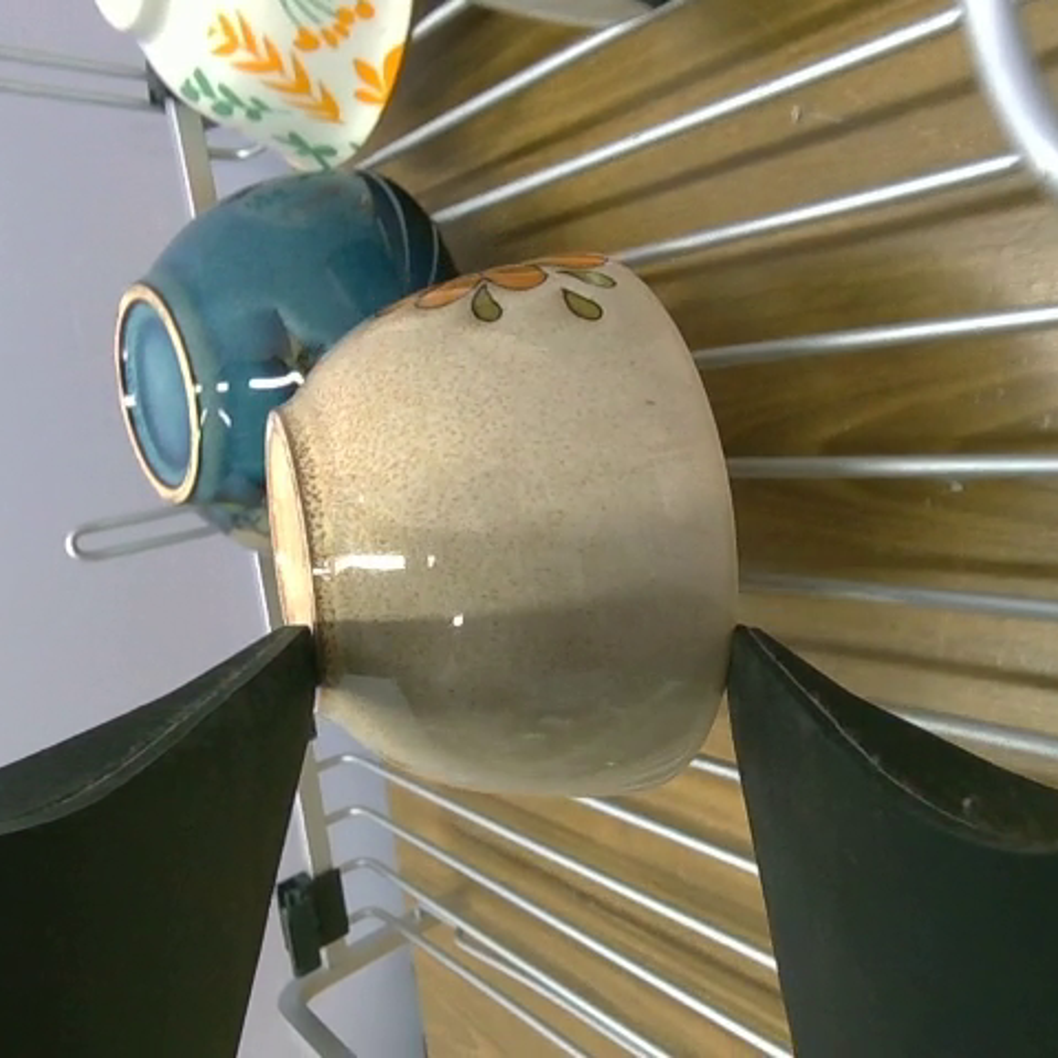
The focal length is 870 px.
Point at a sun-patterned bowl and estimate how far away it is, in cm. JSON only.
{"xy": [298, 76], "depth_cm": 23.0}
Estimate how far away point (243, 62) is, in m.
0.226
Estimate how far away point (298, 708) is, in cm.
13.9
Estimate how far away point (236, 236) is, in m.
0.222
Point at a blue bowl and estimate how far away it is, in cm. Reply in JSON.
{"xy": [274, 274], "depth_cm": 21.5}
